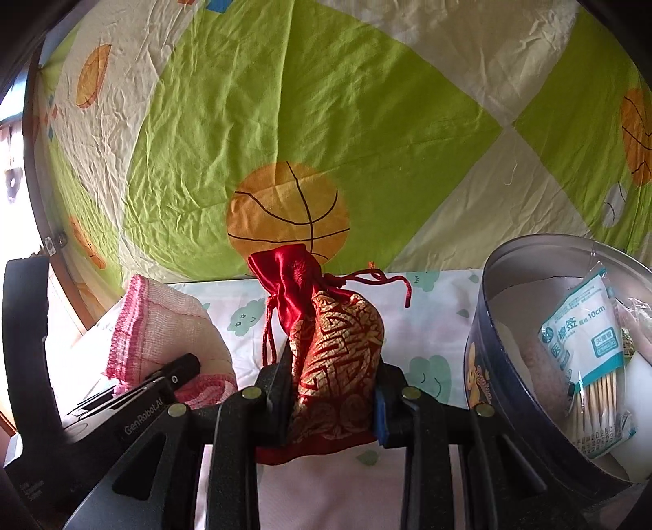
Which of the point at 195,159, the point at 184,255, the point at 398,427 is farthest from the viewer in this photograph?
the point at 184,255

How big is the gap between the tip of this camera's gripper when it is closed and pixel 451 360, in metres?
0.117

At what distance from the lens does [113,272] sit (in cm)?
43.2

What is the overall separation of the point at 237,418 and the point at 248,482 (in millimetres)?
22

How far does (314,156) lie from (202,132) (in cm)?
13.1

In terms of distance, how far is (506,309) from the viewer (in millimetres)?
202

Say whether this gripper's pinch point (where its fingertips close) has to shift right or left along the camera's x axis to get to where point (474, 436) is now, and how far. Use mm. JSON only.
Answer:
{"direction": "right", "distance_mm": 43}

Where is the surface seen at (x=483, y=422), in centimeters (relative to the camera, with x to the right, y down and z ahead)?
(4.8, 4.4, 5.7)

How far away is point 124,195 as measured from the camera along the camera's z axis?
0.908 ft

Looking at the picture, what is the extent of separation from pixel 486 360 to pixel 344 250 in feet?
0.686

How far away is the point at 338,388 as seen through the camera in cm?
8.0

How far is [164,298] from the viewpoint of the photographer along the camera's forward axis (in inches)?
6.67

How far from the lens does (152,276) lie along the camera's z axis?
0.400 metres

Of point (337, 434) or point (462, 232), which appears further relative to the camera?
point (462, 232)

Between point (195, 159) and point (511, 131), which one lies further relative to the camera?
point (195, 159)

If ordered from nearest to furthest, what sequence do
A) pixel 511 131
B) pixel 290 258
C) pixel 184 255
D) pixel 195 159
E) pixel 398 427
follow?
pixel 398 427, pixel 290 258, pixel 511 131, pixel 195 159, pixel 184 255

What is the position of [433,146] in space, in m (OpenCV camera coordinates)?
(0.098, -0.126, 0.196)

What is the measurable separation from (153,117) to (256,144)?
0.163 metres

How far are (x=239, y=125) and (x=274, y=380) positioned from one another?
0.238m

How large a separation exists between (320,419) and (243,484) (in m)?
0.039

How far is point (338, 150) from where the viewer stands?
0.210 meters

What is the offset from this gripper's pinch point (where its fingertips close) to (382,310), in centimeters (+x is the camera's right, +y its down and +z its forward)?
(5.5, -0.6, 12.5)

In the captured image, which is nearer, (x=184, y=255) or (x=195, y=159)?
(x=195, y=159)

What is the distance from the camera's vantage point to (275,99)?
18.6 cm

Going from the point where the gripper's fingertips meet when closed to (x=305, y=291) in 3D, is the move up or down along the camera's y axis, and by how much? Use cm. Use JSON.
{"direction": "up", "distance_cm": 3.1}

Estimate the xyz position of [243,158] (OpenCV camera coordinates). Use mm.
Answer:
(-89, -126, 226)

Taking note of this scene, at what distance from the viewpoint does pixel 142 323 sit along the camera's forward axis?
13.9 cm
